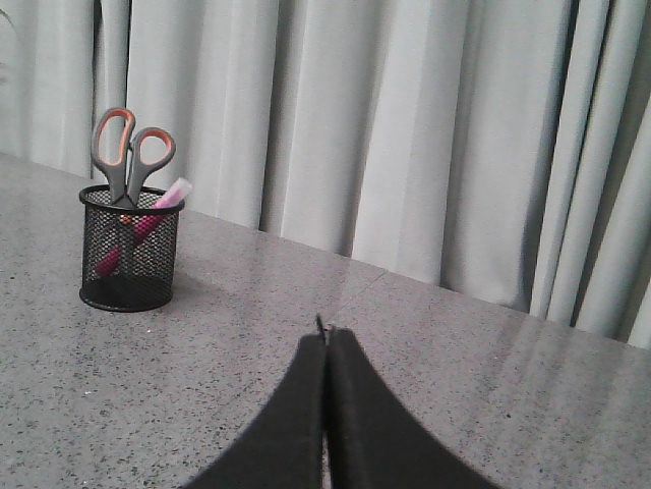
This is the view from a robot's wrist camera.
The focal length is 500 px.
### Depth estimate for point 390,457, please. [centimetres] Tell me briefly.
Measured from the camera, point 390,457 is 6.6cm away.

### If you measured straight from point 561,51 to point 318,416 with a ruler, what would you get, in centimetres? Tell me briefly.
The actual distance between point 561,51 and point 318,416 is close to 64.1cm.

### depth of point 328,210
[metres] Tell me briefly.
The range from the camera to point 328,210 is 0.732m.

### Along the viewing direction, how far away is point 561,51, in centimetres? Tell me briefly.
Relative to the camera, point 561,51 sits at a depth of 60.1cm.

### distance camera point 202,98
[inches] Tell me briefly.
The range from the camera to point 202,98 is 32.2in.

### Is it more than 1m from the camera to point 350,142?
No.

